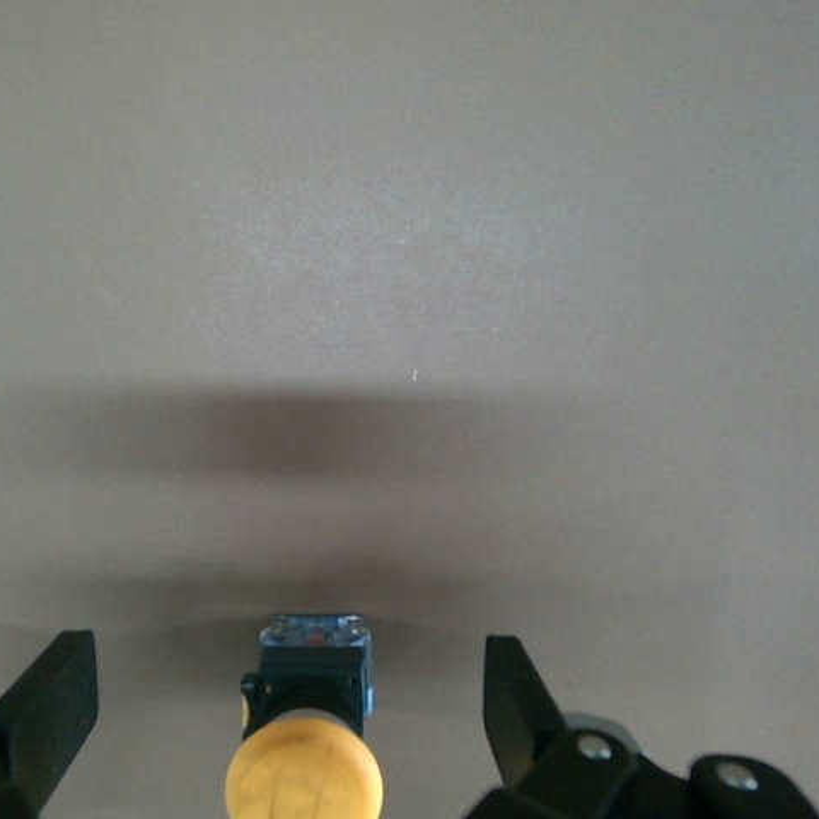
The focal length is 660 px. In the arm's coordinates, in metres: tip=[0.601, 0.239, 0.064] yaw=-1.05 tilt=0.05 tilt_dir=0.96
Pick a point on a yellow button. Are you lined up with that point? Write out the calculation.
Yellow button: at (299, 768)
Spot straight below the gripper: (312, 566)
Offset right in the picture: about 0.001 m
Offset up in the picture: about -0.027 m
Picture right, in the arm's axes = (cos(yaw), sin(yaw)) = (cos(-1.05), sin(-1.05)) = (0.498, -0.867)
Picture up, in the arm's axes = (-sin(yaw), cos(yaw)) = (0.867, 0.498)
Move = offset right * picture right + offset up * picture up = 0.001 * (0.498, -0.867) + (-0.027) * (0.867, 0.498) = (-0.023, -0.014) m
New position = tip + move = (0.601, 0.239) + (-0.023, -0.014) = (0.578, 0.225) m
Length of the move = sqrt((-0.023)^2 + (-0.014)^2) = 0.027 m
Lined up (within 0.02 m)? 0.027 >= 0.02, so no
